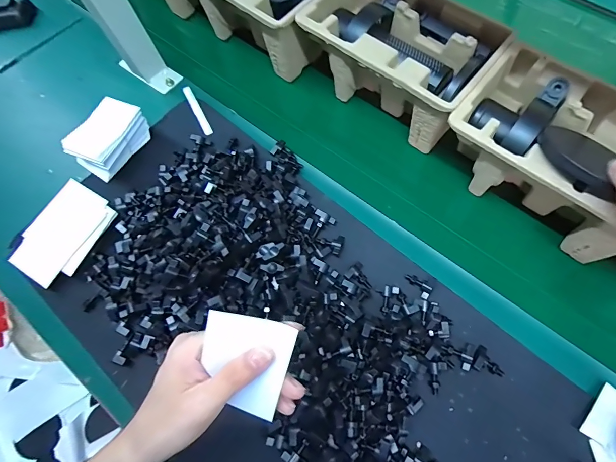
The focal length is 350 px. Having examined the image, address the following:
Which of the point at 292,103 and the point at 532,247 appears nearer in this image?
the point at 532,247

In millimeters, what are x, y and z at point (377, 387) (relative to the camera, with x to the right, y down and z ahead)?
(67, 148, 331)

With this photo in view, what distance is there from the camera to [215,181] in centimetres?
41.6

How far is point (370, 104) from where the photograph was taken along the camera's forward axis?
50.0 cm

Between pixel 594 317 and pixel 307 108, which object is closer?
pixel 594 317

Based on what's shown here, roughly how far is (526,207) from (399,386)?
269 mm

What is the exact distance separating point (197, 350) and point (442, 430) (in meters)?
0.250

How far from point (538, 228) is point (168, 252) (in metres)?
0.433

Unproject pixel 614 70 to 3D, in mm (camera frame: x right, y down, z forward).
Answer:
(841, -440, 886)

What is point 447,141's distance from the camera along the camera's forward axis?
0.452 metres

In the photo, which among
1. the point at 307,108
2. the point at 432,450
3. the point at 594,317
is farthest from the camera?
the point at 307,108

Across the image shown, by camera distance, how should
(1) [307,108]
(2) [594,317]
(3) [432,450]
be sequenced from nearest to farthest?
(3) [432,450] → (2) [594,317] → (1) [307,108]

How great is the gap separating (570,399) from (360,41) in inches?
16.96

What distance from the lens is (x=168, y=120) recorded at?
0.490 meters

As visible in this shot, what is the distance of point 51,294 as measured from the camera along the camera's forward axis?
1.387 ft

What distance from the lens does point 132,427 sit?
0.833 ft

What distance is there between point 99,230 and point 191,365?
0.255m

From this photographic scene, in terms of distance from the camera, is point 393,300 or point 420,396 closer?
point 420,396

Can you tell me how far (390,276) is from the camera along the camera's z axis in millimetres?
390

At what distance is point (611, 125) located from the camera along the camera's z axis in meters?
0.350

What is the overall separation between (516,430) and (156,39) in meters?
0.812

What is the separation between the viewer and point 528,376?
0.338 meters

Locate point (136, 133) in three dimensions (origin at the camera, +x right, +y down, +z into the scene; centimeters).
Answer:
(-21.4, -12.3, 45.7)
